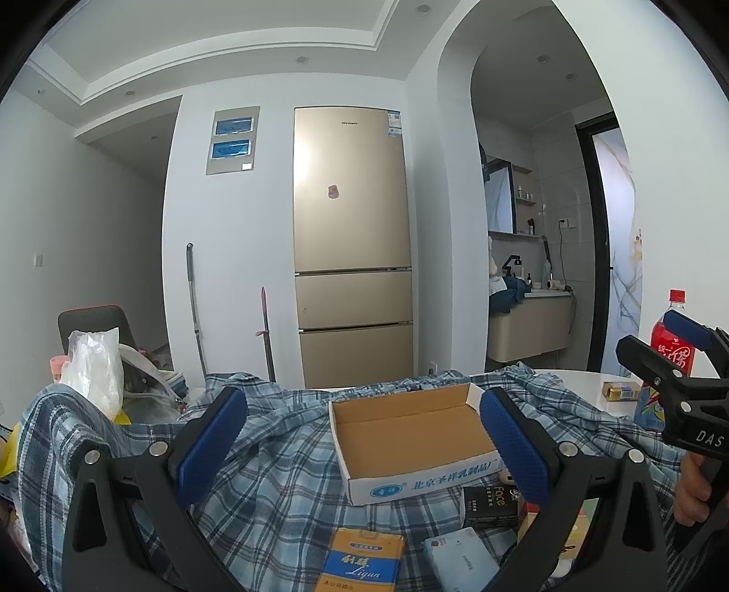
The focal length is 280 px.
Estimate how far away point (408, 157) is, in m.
1.71
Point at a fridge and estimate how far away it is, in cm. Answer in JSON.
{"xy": [350, 196], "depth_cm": 116.5}
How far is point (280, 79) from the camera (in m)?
1.44
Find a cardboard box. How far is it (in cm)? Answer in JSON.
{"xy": [403, 445], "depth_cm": 33.9}
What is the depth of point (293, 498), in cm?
23.5
